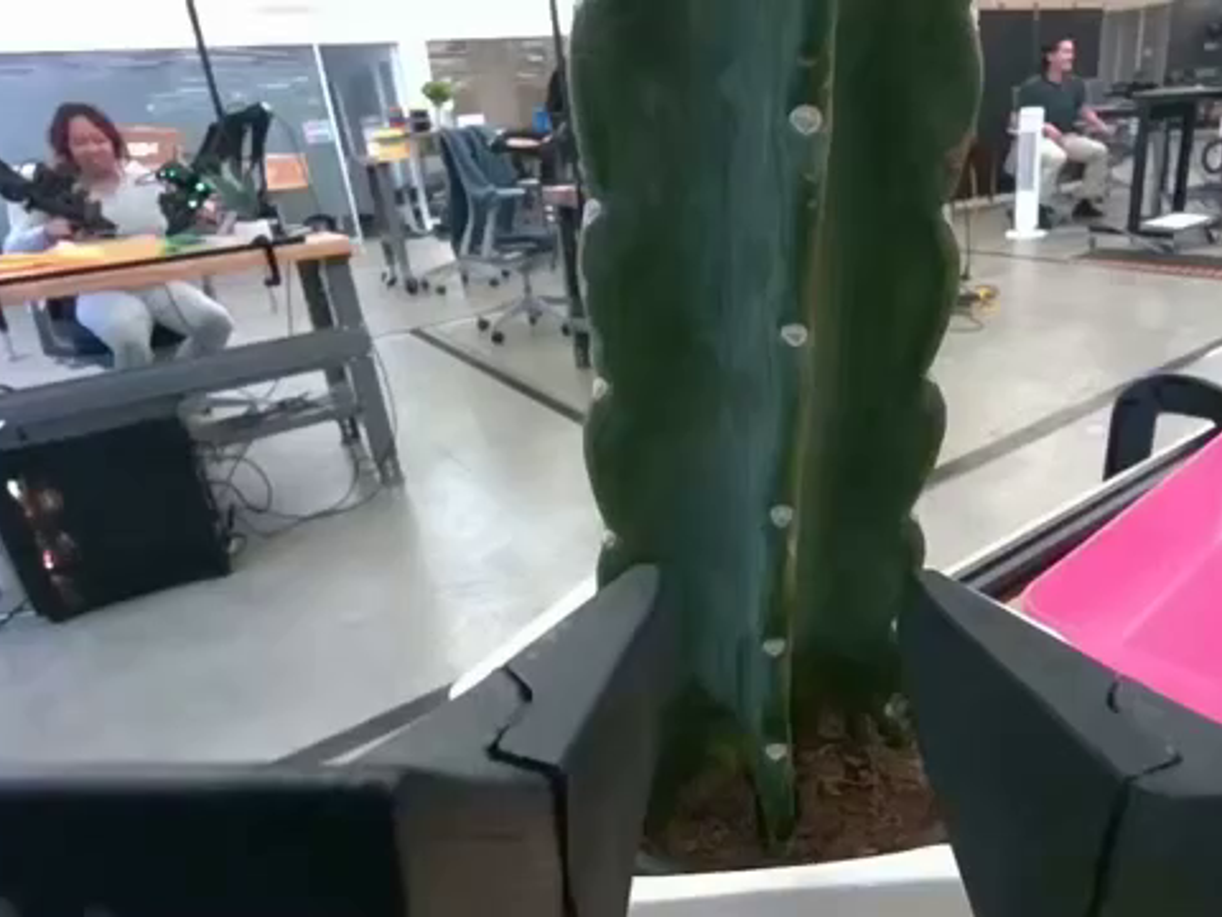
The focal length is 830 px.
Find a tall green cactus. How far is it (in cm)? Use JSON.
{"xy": [775, 113], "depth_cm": 10.0}
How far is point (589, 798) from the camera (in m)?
0.063
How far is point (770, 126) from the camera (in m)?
0.101
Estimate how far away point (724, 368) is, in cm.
11.1
